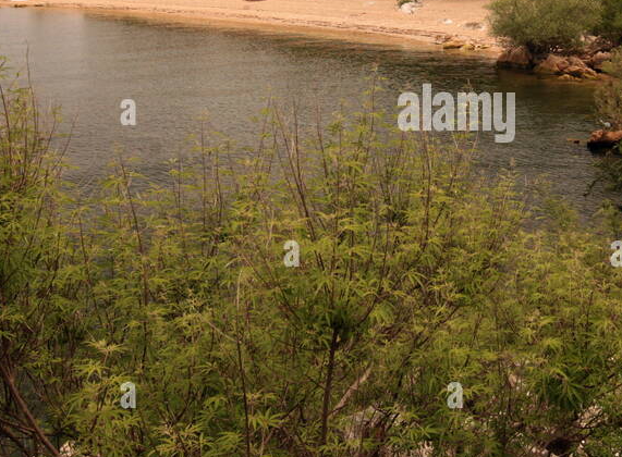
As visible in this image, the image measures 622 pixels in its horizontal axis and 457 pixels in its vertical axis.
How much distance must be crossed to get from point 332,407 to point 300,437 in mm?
415

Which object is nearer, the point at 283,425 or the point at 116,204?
the point at 283,425

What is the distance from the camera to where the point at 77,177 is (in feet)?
88.3

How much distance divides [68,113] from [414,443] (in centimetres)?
3719

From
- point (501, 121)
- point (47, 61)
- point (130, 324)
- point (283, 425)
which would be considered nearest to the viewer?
point (283, 425)

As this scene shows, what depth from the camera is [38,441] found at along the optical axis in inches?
391

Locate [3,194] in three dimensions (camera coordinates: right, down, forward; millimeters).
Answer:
(-3218, -396, 9554)

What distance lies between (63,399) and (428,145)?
5.18 metres

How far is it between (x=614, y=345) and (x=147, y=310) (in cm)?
504

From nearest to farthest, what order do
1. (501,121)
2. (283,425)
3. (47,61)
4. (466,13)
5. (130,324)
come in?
(283,425) < (130,324) < (501,121) < (47,61) < (466,13)

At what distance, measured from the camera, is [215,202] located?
12508mm

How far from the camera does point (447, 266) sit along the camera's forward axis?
937cm

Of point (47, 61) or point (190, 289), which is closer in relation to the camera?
point (190, 289)

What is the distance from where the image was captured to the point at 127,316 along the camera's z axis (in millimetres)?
10670

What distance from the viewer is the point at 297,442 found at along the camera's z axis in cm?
827

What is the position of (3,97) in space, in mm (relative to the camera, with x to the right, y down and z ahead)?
(-3407, -1512, 10009)

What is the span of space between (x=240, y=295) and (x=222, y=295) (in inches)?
114

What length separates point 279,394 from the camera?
27.3 ft

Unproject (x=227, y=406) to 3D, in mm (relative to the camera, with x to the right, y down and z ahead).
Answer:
(-753, 1674, 8258)

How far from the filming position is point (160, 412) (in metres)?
8.25

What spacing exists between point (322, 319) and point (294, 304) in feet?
1.10

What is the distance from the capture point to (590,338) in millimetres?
8883
